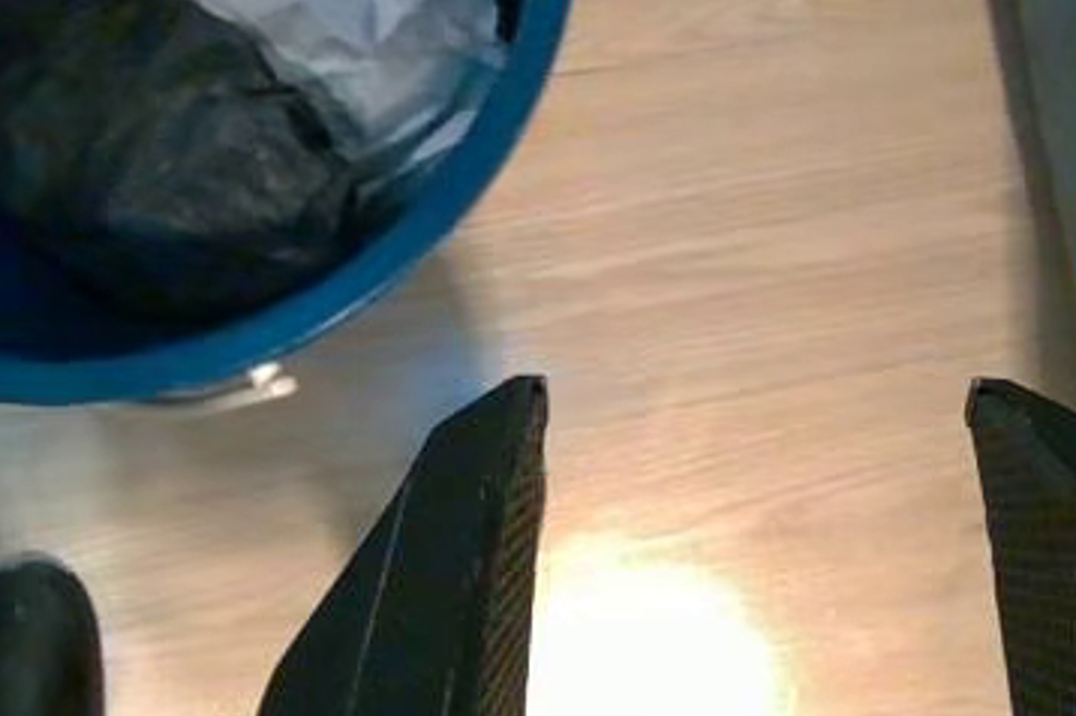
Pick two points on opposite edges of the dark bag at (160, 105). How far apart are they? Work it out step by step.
Physical size ≈ 12.3 cm
Edge pixels: (36, 242), (235, 25)
Size in the image = √((235 - 36)² + (242 - 25)²) = 294 px
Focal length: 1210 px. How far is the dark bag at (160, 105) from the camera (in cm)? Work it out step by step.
Distance from the camera = focal length · physical size / size in the image = 1210 · 12.3 / 294 = 50.6 cm
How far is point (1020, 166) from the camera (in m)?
0.664
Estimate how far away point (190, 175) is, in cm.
47.0
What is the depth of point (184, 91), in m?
0.471
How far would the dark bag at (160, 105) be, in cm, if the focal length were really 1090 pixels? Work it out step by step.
Distance from the camera = focal length · physical size / size in the image = 1090 · 12.3 / 294 = 45.6 cm
